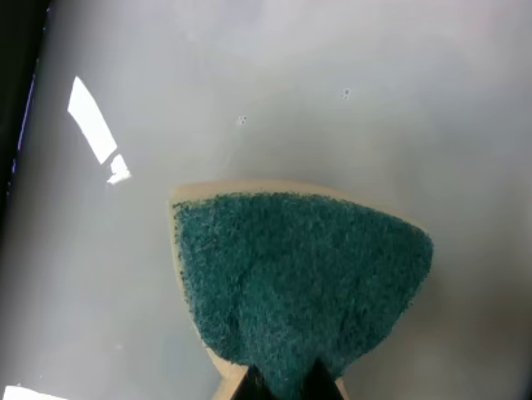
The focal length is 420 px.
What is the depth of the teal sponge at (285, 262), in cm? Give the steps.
True size ≈ 4.3 cm
Endpoints: (220, 356), (330, 197)
Apparent size = √((330 − 220)² + (356 − 197)²) = 193 px
Distance from the camera = focal length × true size ÷ apparent size = 420 × 4.3 ÷ 193 = 9.4 cm
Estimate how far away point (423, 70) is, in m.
0.12
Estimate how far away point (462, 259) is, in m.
0.13
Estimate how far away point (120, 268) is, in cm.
12.5
